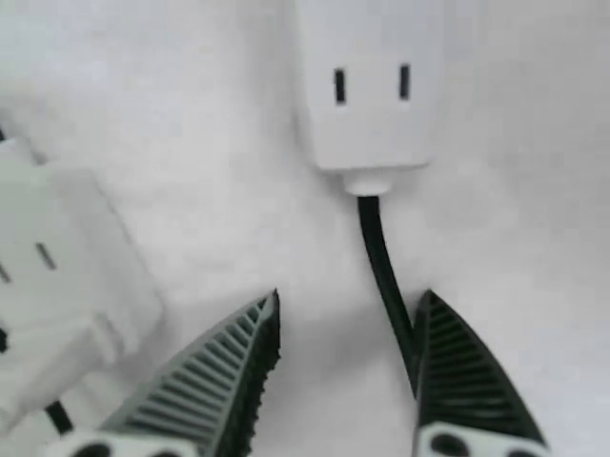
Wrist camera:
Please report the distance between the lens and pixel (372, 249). approx. 12.4 cm
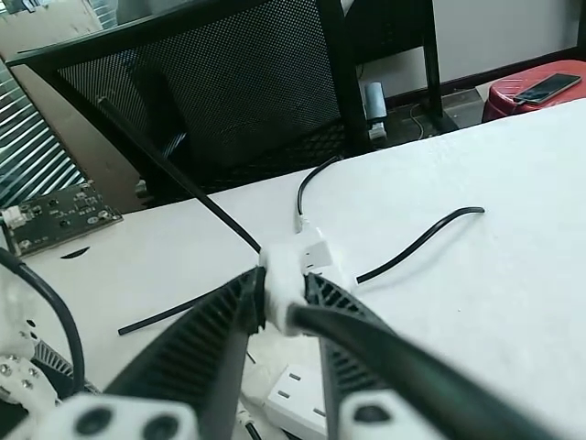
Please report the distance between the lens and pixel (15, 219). approx. 49.0 cm
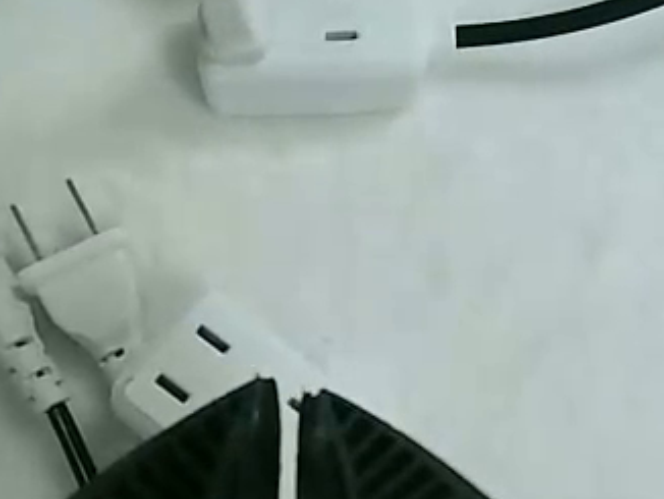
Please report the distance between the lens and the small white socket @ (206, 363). approx. 17.0 cm
